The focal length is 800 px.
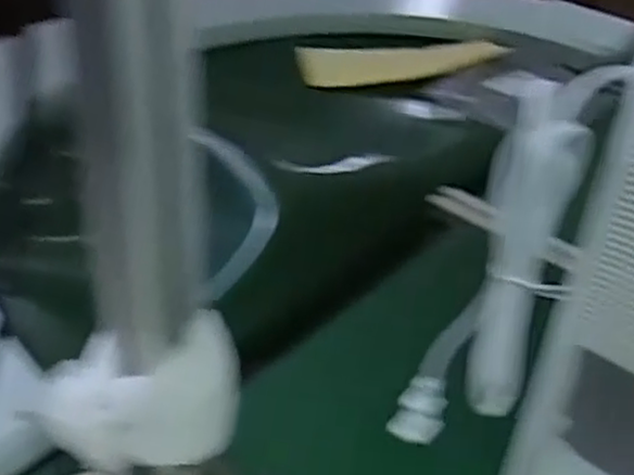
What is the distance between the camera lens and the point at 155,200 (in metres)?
0.381

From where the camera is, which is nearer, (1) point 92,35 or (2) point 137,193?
(1) point 92,35

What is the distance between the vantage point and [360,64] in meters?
1.130

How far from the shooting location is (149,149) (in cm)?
36.4

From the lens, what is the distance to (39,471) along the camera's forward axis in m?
0.535

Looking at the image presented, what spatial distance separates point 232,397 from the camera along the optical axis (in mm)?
476

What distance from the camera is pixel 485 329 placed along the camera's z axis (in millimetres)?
456

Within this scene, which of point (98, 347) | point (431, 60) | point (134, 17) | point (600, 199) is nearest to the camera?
point (134, 17)

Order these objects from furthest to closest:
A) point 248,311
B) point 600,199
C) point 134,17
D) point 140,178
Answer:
point 248,311, point 600,199, point 140,178, point 134,17

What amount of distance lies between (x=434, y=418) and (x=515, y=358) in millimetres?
83

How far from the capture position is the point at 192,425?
461mm

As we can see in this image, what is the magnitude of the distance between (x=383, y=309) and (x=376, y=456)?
0.146 m

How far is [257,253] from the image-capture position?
0.729 metres

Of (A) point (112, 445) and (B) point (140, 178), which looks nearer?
(B) point (140, 178)

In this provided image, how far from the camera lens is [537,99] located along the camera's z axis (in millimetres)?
397

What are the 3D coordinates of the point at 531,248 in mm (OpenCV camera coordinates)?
(114, 6, 419)

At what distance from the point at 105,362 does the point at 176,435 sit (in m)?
0.058

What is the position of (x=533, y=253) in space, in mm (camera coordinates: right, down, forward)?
(115, 8, 419)

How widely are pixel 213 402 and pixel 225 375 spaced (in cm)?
1.7

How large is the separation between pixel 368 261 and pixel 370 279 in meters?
0.021

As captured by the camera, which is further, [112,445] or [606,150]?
[112,445]

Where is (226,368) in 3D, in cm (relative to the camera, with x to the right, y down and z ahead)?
(-5.3, 7.7, 46.7)

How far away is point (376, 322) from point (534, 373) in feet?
1.056
